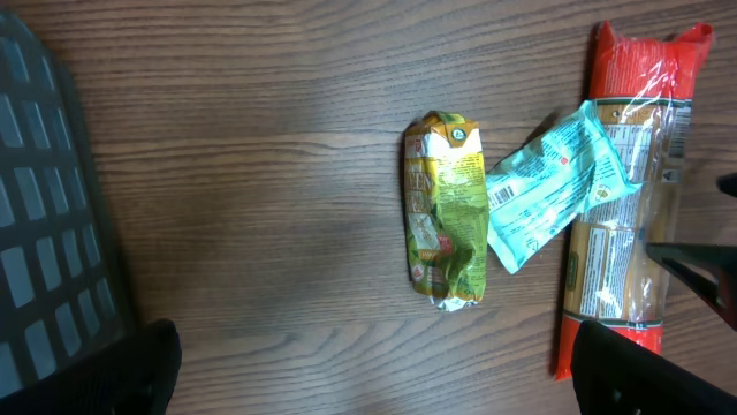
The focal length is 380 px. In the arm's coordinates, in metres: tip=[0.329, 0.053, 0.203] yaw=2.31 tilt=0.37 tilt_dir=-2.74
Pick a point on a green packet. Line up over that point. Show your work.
Green packet: at (446, 202)
Spot straight below the gripper: (336, 221)
Error right in the picture ≈ 0.074 m
Error up in the picture ≈ 0.020 m
Picture right, in the arm's axes = (cos(yaw), sin(yaw)) = (cos(2.31), sin(2.31)) = (-0.674, 0.739)
Picture up, in the arm's axes = (-sin(yaw), cos(yaw)) = (-0.739, -0.674)
Move = error right × picture right + error up × picture up = 0.074 × (-0.674, 0.739) + 0.020 × (-0.739, -0.674) = (-0.065, 0.041) m
Goal = tip + move = (0.329, 0.053) + (-0.065, 0.041) = (0.264, 0.094) m
Length of the move = √((-0.065)² + 0.041²) = 0.077 m
Lined up to begin with (within 0.02 m)? 0.077 ≥ 0.02, so no
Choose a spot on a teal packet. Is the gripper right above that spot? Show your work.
Teal packet: at (561, 176)
Spot straight below the gripper: (336, 221)
Error right in the picture ≈ 0.177 m
Error up in the picture ≈ 0.037 m
Picture right, in the arm's axes = (cos(yaw), sin(yaw)) = (cos(2.31), sin(2.31)) = (-0.674, 0.739)
Picture up, in the arm's axes = (-sin(yaw), cos(yaw)) = (-0.739, -0.674)
Move = error right × picture right + error up × picture up = 0.177 × (-0.674, 0.739) + 0.037 × (-0.739, -0.674) = (-0.147, 0.106) m
Goal = tip + move = (0.329, 0.053) + (-0.147, 0.106) = (0.182, 0.159) m
Length of the move = √((-0.147)² + 0.106²) = 0.181 m
Lined up (within 0.02 m)? 0.181 ≥ 0.02, so no
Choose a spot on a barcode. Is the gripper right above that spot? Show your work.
Barcode: at (682, 120)
Spot straight below the gripper: (336, 221)
Error right in the picture ≈ 0.266 m
Error up in the picture ≈ 0.082 m
Picture right, in the arm's axes = (cos(yaw), sin(yaw)) = (cos(2.31), sin(2.31)) = (-0.674, 0.739)
Picture up, in the arm's axes = (-sin(yaw), cos(yaw)) = (-0.739, -0.674)
Move = error right × picture right + error up × picture up = 0.266 × (-0.674, 0.739) + 0.082 × (-0.739, -0.674) = (-0.240, 0.141) m
Goal = tip + move = (0.329, 0.053) + (-0.240, 0.141) = (0.089, 0.194) m
Length of the move = √((-0.240)² + 0.141²) = 0.278 m
Lined up (within 0.02 m)? 0.278 ≥ 0.02, so no
